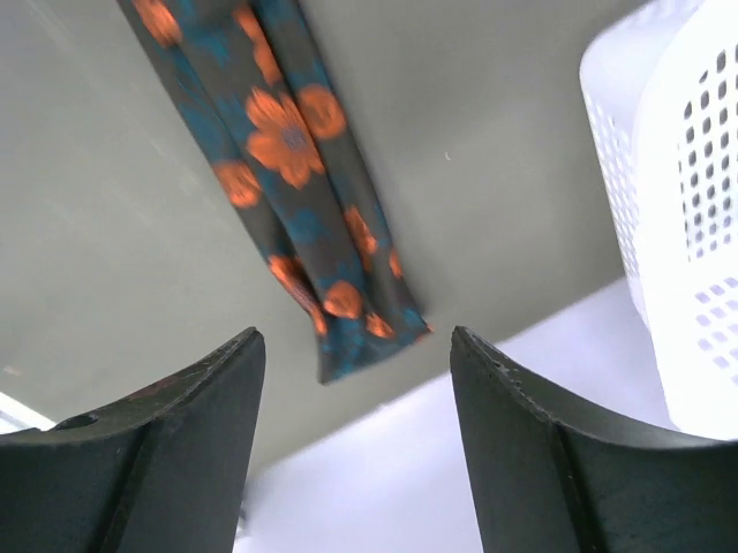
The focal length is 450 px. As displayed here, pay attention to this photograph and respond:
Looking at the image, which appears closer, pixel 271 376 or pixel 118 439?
pixel 118 439

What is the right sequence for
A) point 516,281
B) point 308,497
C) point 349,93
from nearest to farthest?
point 349,93
point 516,281
point 308,497

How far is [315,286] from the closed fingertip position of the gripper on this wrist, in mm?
99

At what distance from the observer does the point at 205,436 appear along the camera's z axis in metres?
0.093

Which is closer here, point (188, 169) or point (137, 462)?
point (137, 462)

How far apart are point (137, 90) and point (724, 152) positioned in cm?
31.5

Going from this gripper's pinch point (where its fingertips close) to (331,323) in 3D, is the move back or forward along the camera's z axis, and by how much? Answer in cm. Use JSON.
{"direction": "forward", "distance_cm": 10.9}

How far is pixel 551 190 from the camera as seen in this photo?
0.846 ft

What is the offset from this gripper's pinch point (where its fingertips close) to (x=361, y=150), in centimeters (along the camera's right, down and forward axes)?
(0.0, -8.5, 7.7)

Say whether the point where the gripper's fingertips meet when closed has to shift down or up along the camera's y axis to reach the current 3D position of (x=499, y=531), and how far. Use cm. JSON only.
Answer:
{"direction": "down", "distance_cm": 3.5}

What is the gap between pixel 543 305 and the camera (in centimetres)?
30.7

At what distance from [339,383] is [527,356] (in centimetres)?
14.0

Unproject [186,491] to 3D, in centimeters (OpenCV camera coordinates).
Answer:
(-3.4, 3.9, 8.3)

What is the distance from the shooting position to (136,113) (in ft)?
0.652

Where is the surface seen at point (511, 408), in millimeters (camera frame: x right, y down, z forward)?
(29, 26, 91)

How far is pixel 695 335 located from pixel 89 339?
38.0cm

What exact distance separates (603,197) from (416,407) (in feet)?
0.682

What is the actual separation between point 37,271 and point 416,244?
0.663ft

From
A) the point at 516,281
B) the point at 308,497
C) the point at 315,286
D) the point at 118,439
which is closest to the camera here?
the point at 118,439

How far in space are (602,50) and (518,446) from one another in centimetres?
19.7

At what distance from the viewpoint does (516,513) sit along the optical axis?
0.088 metres

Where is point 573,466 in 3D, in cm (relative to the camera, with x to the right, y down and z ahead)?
(2.9, 2.7, 6.4)

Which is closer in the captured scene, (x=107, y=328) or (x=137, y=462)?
(x=137, y=462)

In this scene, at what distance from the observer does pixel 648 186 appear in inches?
6.32

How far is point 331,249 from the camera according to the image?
0.768ft

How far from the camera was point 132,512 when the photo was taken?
0.064 meters

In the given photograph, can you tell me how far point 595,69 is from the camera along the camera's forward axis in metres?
0.203
